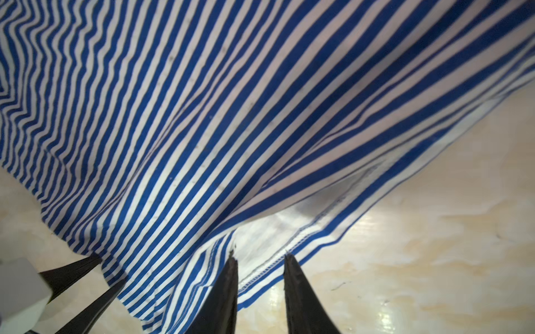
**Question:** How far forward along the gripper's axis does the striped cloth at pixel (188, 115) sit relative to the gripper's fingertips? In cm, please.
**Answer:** 6.5 cm

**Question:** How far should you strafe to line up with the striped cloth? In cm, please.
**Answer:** 5.1 cm left

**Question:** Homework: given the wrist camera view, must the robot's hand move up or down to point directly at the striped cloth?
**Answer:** up

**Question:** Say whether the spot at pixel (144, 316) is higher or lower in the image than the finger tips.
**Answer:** lower

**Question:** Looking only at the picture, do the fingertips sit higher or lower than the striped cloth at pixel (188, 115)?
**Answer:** lower

